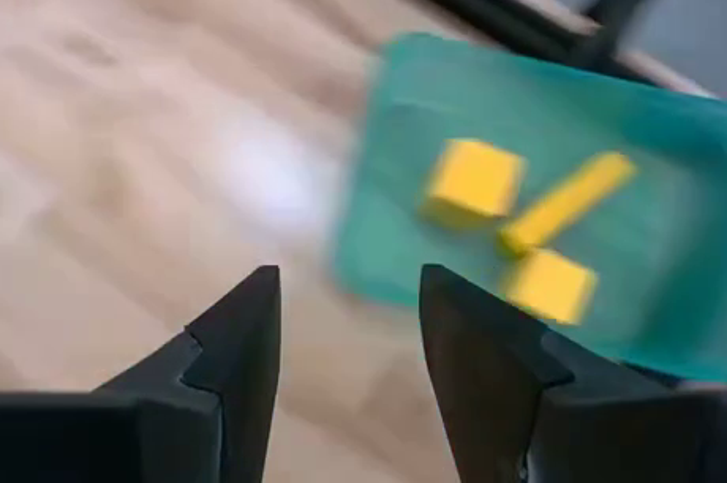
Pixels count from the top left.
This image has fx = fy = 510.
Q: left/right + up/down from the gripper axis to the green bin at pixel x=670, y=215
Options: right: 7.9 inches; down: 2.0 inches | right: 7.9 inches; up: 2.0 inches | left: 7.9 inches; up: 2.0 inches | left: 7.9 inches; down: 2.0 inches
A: right: 7.9 inches; down: 2.0 inches
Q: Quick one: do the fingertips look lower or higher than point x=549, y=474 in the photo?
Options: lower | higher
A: higher
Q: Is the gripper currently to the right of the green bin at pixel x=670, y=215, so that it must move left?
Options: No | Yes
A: No
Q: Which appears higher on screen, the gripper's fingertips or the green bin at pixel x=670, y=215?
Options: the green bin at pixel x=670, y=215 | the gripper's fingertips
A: the green bin at pixel x=670, y=215
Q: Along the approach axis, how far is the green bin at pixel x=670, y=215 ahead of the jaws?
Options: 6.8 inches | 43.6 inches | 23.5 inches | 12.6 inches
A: 6.8 inches
